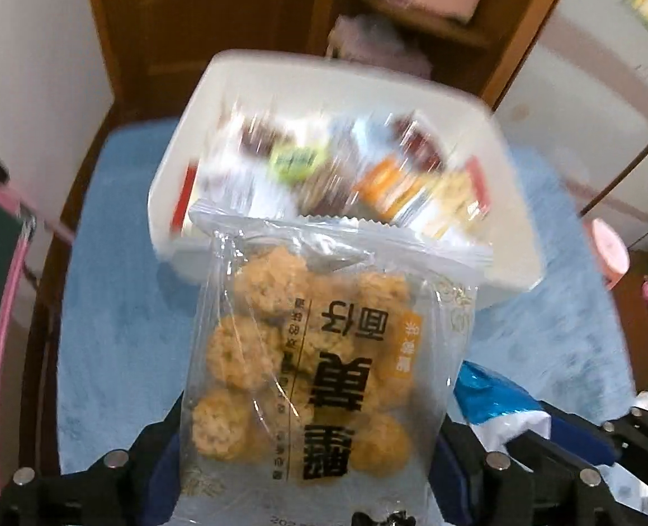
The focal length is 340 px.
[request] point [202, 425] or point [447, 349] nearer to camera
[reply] Point [202, 425]
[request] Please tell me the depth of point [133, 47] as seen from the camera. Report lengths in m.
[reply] 1.061 m
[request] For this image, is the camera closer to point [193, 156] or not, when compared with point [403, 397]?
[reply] No
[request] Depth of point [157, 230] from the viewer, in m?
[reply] 0.222 m
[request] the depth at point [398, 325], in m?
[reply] 0.096 m
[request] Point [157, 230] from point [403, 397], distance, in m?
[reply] 0.201 m
